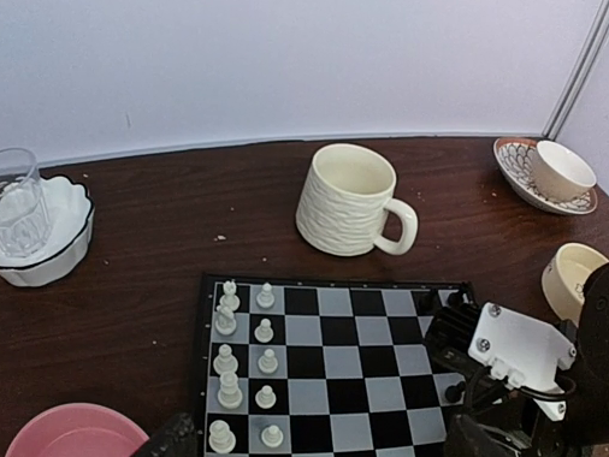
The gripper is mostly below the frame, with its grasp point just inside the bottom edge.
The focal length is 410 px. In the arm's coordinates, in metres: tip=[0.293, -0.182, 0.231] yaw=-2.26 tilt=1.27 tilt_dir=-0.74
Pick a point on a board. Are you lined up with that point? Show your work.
Board: pixel (361, 411)
Where the gripper would land, going straight down: below the picture
Gap right in the picture ~ 0.066 m
Gap up in the picture ~ 0.092 m
Picture right, in the arm's axes = (cos(yaw), sin(yaw)) = (cos(-2.26), sin(-2.26)) = (-0.636, -0.772)
Picture up, in the arm's axes = (-sin(yaw), cos(yaw)) = (0.772, -0.636)
Move = gap right * picture right + gap up * picture up = 0.066 * (-0.636, -0.772) + 0.092 * (0.772, -0.636) = (0.029, -0.109) m
New position = tip + move = (0.293, -0.182) + (0.029, -0.109) = (0.322, -0.291) m
Distance to move = sqrt(0.029**2 + (-0.109)**2) = 0.113 m
Lined up (within 0.02 m)? 0.113 >= 0.02, so no
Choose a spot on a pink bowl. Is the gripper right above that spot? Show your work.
Pink bowl: pixel (70, 447)
Where the gripper would land, going straight down: below the picture
Gap right in the picture ~ -0.158 m
Gap up in the picture ~ 0.029 m
Picture right, in the arm's axes = (cos(yaw), sin(yaw)) = (cos(-2.26), sin(-2.26)) = (-0.636, -0.772)
Picture up, in the arm's axes = (-sin(yaw), cos(yaw)) = (0.772, -0.636)
Move = gap right * picture right + gap up * picture up = -0.158 * (-0.636, -0.772) + 0.029 * (0.772, -0.636) = (0.123, 0.104) m
New position = tip + move = (0.293, -0.182) + (0.123, 0.104) = (0.416, -0.078) m
Distance to move = sqrt(0.123**2 + 0.104**2) = 0.161 m
Lined up (within 0.02 m)? 0.161 >= 0.02, so no
